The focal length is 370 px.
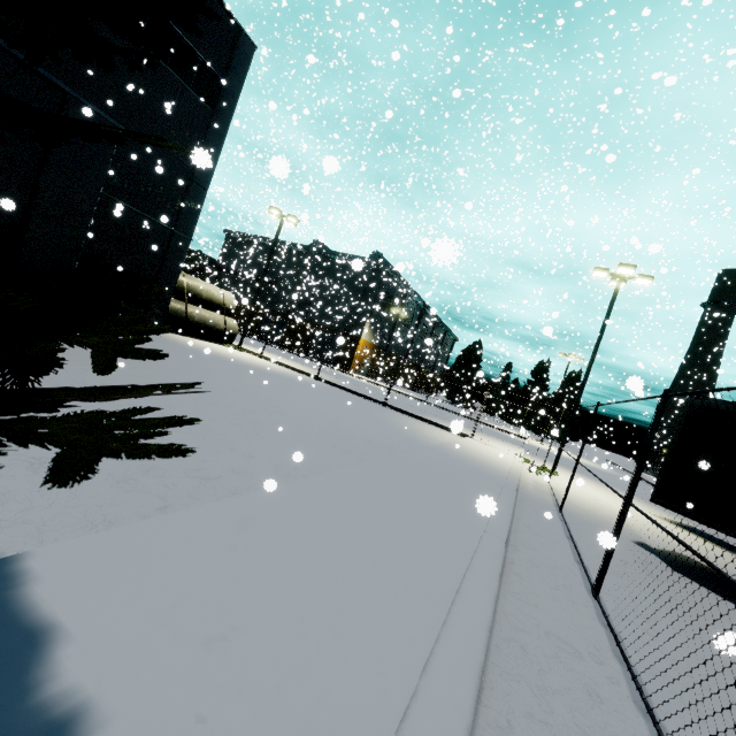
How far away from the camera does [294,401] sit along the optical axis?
12.8 m

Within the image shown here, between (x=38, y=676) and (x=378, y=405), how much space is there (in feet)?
64.8

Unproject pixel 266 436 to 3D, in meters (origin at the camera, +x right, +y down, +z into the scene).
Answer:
(-2.07, 1.39, 7.49)

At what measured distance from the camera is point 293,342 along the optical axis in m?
54.2

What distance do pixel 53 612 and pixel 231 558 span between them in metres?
1.20

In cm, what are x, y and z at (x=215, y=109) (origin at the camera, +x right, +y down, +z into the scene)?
(-721, -1222, 1742)

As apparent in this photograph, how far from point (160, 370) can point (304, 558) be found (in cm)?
879

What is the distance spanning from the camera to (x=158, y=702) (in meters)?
1.81

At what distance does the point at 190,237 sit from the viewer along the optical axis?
18.2 metres

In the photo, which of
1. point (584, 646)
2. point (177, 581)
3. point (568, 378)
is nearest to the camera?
point (177, 581)

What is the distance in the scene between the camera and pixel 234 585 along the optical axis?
9.07 ft

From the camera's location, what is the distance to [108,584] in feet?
7.86

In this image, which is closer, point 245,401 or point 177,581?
point 177,581

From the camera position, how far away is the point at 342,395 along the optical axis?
2014 cm

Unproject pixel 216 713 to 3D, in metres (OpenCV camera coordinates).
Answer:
(-0.76, 1.73, 1.85)

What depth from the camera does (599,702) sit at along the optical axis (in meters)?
3.11

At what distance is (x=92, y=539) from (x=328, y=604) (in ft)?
6.06

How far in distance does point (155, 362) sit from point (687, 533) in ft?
66.6

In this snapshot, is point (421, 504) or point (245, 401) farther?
point (245, 401)

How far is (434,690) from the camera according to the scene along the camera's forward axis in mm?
2404

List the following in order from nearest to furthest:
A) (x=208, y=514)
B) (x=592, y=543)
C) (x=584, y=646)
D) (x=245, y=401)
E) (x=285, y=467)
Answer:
(x=208, y=514) < (x=584, y=646) < (x=285, y=467) < (x=592, y=543) < (x=245, y=401)

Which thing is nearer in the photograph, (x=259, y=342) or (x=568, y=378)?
(x=259, y=342)

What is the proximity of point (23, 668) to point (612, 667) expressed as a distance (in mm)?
4751
